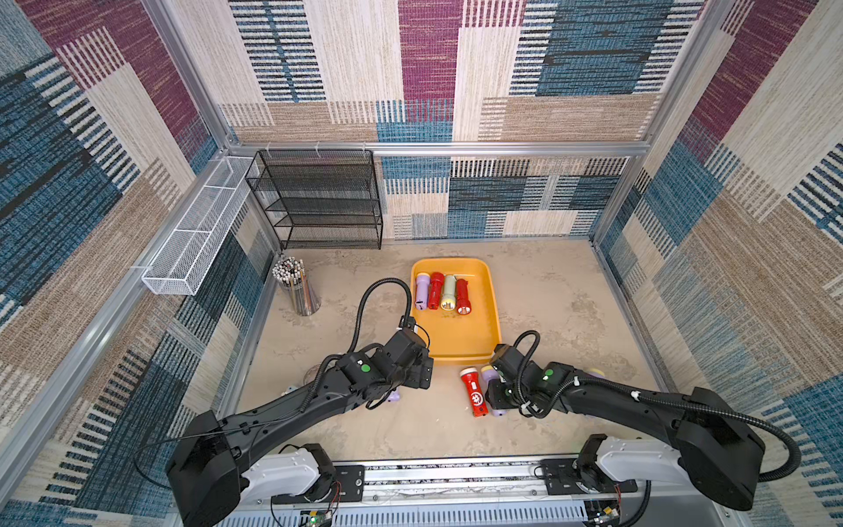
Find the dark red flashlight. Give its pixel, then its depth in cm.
(437, 279), 106.7 cm
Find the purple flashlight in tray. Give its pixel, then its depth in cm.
(423, 301), 101.6 cm
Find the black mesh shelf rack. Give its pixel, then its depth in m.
(315, 200), 1.114 m
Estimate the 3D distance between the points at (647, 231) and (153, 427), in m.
1.34
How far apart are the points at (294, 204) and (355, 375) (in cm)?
77.9
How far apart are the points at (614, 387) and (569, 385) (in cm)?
7.2
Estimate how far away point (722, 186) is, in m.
0.73
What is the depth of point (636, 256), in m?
1.04
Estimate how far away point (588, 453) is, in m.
0.66
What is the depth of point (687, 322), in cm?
84.7
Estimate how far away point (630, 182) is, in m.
1.05
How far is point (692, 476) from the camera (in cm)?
45.3
